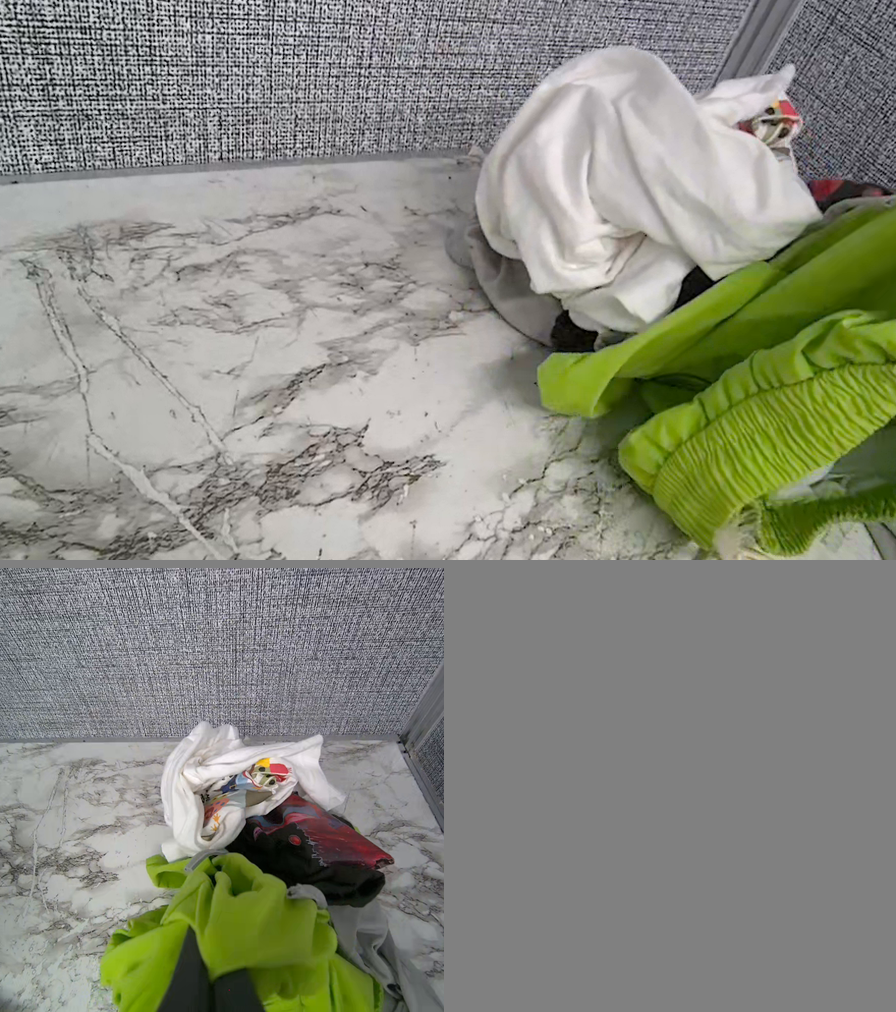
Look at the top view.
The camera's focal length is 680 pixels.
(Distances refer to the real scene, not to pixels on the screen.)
The straight-line distance between the spot at pixel (x=463, y=109) and the spot at pixel (x=383, y=329) is 0.313 metres.
The straight-line distance between the spot at pixel (x=259, y=214) and the spot at pixel (x=406, y=445) is 0.234 metres.
The straight-line distance between the spot at pixel (x=119, y=39) and the spot at pixel (x=562, y=147) is 0.352 metres.
Looking through the camera, the spot at pixel (x=119, y=39) is about 0.542 metres away.
